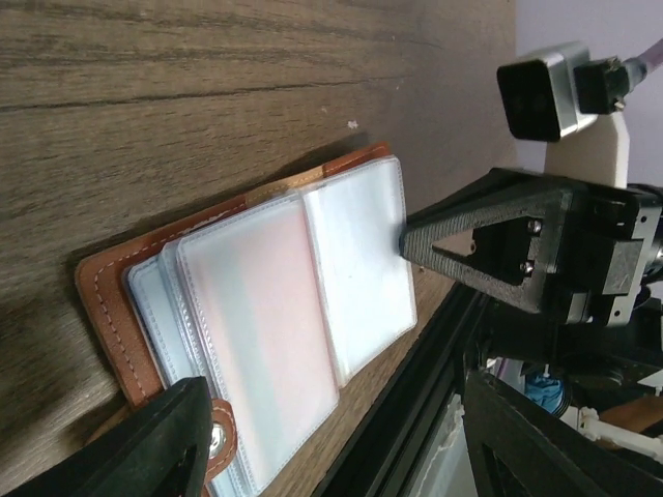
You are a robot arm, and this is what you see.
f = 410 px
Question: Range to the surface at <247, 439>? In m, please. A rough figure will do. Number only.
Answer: 0.13

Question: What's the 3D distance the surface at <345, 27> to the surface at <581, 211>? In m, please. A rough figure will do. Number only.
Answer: 0.14

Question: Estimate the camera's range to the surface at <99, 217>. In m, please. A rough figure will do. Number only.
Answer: 0.10

